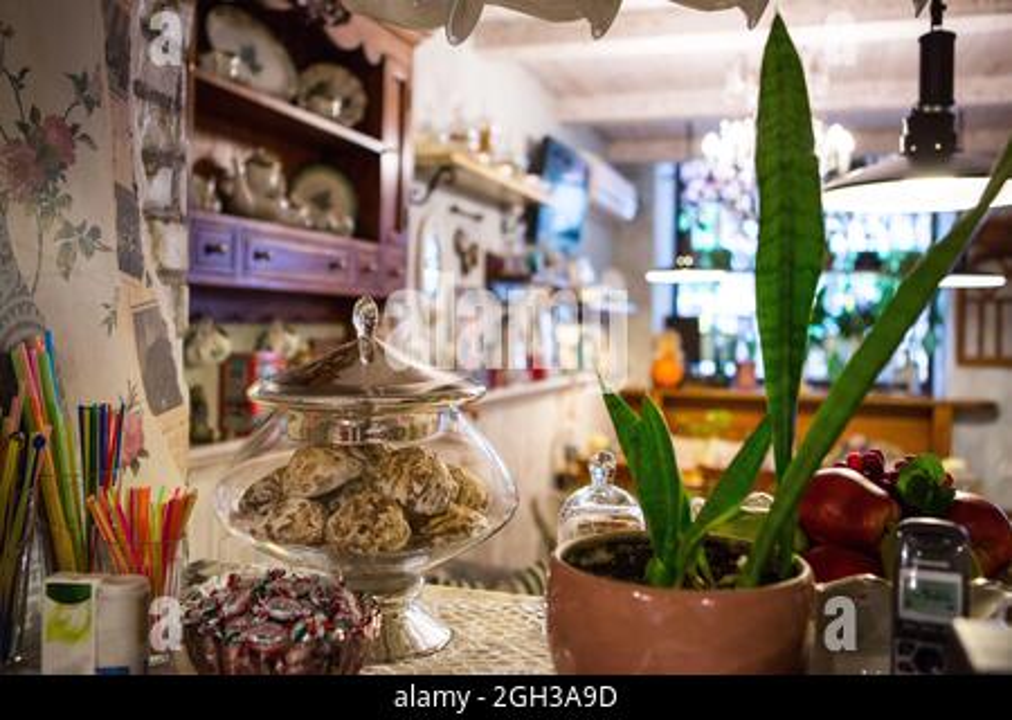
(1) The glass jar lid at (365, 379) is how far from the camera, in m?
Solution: Somewhere near 1.26 metres.
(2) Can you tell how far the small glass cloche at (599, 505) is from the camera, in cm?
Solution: It's about 137 centimetres away.
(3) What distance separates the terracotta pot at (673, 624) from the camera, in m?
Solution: Its depth is about 0.99 metres.
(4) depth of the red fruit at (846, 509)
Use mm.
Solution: The red fruit at (846, 509) sits about 1163 millimetres away.
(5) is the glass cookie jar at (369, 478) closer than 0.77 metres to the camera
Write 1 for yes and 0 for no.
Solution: 0
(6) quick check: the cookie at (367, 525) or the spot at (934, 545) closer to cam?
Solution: The closer one is the spot at (934, 545).
